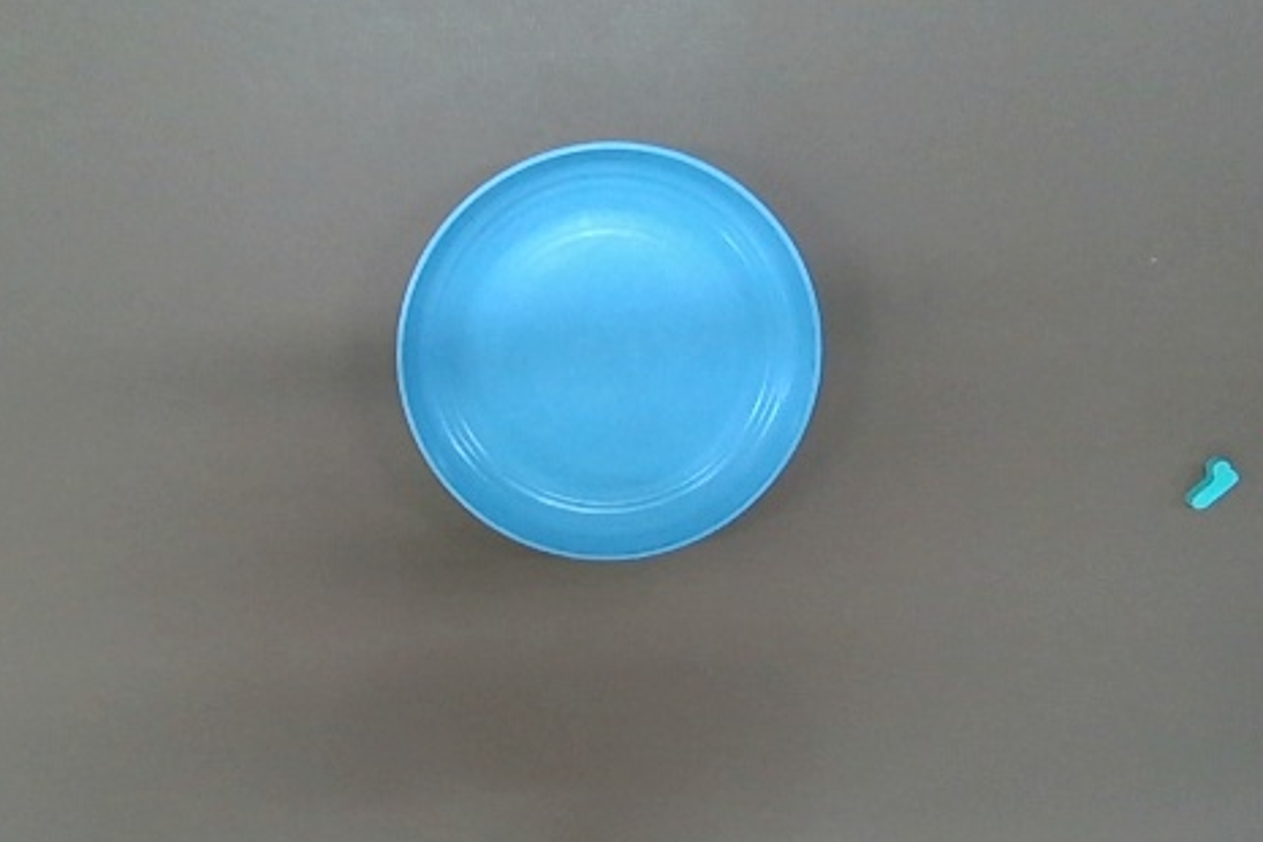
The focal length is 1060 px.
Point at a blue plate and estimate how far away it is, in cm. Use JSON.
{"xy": [609, 359], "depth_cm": 50.9}
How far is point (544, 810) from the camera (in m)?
0.608
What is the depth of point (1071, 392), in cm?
51.8
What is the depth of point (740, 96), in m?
0.472
